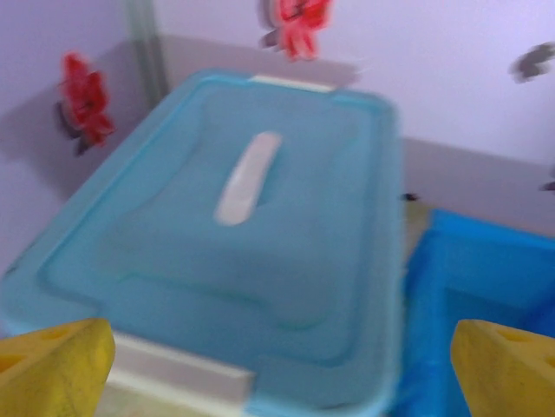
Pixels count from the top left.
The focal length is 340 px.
depth from camera for the spot at (256, 188)
A rough figure will do. around 10 inches
For my depth test, please say which of the spot at (136, 188) and the spot at (540, 148) is the farther object. the spot at (540, 148)
quick q: the tray located at (486, 278) farther from cam than the spot at (318, 302)? Return a boolean. true
Which one is closer up, the spot at (238, 272) or the spot at (153, 47)? the spot at (238, 272)
Depth reading at the spot at (103, 175)? A rough figure will do. around 11 inches
Please give distance of the tray located at (486, 278) from the spot at (256, 188). A rough figure will do. around 12 inches
Determine the distance from the spot at (103, 175) to the spot at (540, 148). A rough figure will do. around 19 inches
distance from the spot at (238, 272) to the spot at (153, 47)? A rough figure will do. around 15 inches
